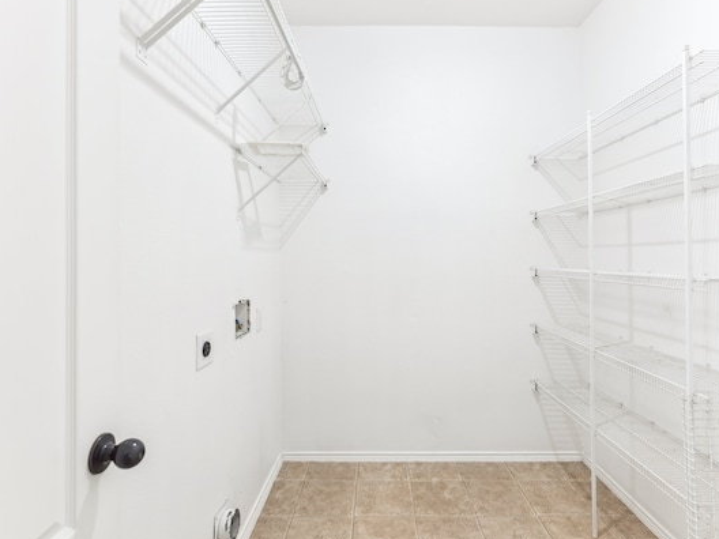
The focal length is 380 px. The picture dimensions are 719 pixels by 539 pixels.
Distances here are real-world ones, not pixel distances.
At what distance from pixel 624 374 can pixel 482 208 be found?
3.91ft

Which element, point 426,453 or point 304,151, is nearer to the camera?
point 304,151

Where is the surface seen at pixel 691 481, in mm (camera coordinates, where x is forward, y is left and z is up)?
(1241, -1089, -692)

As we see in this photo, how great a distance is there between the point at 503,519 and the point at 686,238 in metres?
1.52

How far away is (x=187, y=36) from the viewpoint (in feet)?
4.03

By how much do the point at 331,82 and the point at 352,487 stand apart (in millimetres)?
2430

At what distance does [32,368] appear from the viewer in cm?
52

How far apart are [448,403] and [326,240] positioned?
129 cm

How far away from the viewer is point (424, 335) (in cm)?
241

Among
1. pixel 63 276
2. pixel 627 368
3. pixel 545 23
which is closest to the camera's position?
pixel 63 276

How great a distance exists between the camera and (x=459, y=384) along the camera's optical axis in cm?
240

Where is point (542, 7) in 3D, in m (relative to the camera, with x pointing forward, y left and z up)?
(2.17, -1.08, 1.55)

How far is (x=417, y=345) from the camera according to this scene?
2.41 metres

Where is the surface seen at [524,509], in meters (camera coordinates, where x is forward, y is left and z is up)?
(1.94, -0.84, -1.21)

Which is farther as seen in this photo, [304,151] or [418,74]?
[418,74]

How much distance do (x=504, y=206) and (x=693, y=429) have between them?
58.1 inches

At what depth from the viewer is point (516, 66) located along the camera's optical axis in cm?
235

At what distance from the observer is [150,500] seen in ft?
3.43

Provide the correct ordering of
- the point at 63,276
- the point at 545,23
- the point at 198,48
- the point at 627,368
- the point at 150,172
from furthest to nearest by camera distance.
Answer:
the point at 545,23 > the point at 627,368 > the point at 198,48 > the point at 150,172 > the point at 63,276

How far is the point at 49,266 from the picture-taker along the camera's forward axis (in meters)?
0.54

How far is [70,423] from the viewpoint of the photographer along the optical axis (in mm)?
577

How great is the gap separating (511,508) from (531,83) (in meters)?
2.46
